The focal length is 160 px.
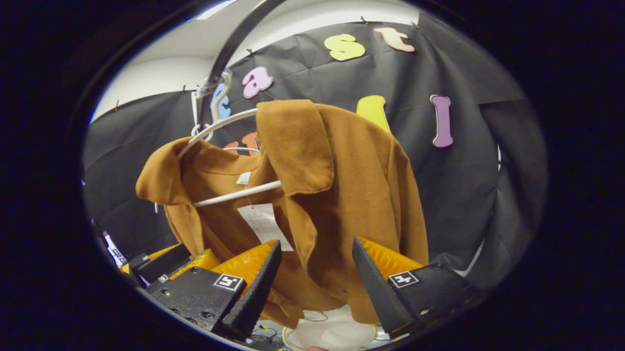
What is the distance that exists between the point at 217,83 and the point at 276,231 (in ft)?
0.745

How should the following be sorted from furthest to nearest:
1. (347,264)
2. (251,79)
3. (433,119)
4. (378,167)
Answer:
(251,79) → (433,119) → (347,264) → (378,167)

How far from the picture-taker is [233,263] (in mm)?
85

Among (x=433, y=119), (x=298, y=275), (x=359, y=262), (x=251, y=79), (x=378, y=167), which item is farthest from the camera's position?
(x=251, y=79)

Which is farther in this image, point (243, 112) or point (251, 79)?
point (251, 79)

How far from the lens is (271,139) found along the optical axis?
12.0cm

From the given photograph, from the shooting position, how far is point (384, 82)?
1.809 feet

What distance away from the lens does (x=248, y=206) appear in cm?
17.9

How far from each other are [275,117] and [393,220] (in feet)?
0.526

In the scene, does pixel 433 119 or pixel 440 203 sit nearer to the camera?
pixel 433 119

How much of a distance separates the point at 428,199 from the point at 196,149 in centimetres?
99.0

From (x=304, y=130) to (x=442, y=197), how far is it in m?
0.951

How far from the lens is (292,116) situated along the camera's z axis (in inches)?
4.92

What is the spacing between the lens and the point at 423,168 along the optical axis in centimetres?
65.7

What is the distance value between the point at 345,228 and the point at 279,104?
15.3 centimetres

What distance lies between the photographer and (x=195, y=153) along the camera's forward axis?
16.6 centimetres

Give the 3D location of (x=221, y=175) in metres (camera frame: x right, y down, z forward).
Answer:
(-0.122, -0.007, 0.184)

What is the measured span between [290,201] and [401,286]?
10.3cm

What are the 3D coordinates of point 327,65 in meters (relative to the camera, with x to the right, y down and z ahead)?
(0.069, -0.648, 0.578)

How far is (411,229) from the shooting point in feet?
0.544

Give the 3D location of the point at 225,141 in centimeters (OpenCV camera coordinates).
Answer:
(-53.7, -26.4, 82.5)

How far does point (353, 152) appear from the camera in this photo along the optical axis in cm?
14.0

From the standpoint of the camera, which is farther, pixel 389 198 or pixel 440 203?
pixel 440 203
